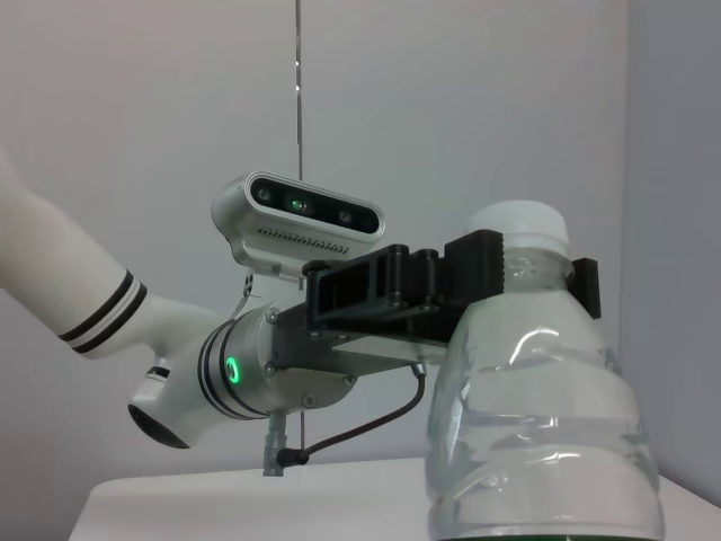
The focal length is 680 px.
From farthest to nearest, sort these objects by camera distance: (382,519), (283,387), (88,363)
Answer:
1. (88,363)
2. (382,519)
3. (283,387)

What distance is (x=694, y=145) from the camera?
2.284ft

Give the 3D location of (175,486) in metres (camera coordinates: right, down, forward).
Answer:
(-0.199, 0.221, 0.711)

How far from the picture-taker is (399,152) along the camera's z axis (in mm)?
772

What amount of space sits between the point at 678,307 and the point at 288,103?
474 mm

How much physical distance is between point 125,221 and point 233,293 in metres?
0.136

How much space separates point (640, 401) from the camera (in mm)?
822

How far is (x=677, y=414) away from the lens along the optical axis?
0.752 m

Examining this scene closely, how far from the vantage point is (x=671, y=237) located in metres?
0.742

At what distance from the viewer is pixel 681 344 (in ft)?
2.419

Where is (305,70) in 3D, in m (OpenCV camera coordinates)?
(-0.068, -0.219, 0.744)

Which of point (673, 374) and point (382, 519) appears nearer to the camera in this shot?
point (382, 519)

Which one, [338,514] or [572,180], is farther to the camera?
[572,180]

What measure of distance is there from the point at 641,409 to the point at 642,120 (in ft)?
1.113

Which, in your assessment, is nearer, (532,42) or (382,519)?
(382,519)

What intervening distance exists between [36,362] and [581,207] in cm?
63.6

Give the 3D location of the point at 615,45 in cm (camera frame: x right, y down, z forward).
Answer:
(28.9, -26.4, 80.4)

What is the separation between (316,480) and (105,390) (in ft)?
0.809

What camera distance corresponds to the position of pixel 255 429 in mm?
775

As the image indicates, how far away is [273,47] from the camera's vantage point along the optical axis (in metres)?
0.736

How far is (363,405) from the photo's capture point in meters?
0.795

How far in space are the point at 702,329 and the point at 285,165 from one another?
468 mm

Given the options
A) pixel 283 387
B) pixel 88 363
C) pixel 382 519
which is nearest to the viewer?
pixel 283 387
